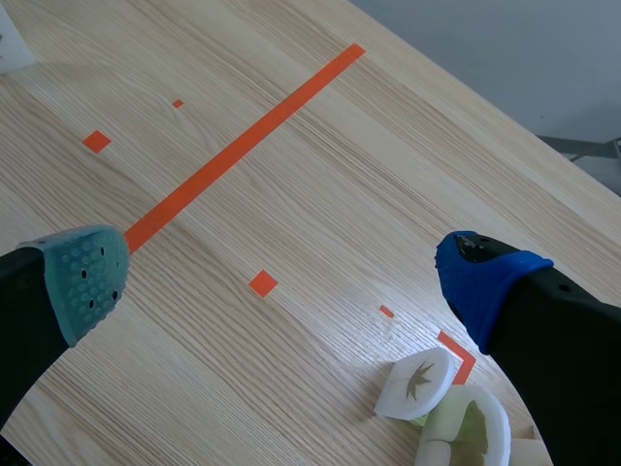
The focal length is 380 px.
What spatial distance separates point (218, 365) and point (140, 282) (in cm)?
10.0

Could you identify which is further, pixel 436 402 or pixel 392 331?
pixel 392 331

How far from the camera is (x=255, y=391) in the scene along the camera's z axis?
0.32 metres

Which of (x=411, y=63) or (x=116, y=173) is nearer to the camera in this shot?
(x=116, y=173)

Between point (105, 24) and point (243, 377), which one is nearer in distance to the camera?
point (243, 377)

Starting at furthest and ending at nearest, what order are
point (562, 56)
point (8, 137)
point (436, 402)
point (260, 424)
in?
point (562, 56) → point (8, 137) → point (260, 424) → point (436, 402)

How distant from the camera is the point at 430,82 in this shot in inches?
19.81

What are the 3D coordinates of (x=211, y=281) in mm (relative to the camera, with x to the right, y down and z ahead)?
(-96, 46, 347)

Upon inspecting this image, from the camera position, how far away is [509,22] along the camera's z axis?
1104mm

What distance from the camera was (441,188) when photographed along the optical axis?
1.450 ft

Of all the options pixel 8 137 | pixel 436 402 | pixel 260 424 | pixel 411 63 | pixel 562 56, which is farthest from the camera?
pixel 562 56

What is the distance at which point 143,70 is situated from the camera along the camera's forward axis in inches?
16.30

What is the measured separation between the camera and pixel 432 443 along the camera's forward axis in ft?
1.01

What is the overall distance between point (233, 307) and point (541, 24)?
1243mm

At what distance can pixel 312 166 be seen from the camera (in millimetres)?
415

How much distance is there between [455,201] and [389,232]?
9.7 centimetres

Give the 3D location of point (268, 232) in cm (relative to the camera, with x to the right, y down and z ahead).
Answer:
(-4.7, 0.1, 37.6)

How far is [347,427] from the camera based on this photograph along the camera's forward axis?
1.070 ft

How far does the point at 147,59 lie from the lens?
1.379 feet

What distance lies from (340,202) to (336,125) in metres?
0.10

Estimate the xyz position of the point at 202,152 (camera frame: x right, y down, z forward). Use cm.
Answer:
(-11.8, -8.1, 39.3)

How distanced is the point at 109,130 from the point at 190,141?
8.0 centimetres

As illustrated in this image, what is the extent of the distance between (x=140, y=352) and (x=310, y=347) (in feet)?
0.47
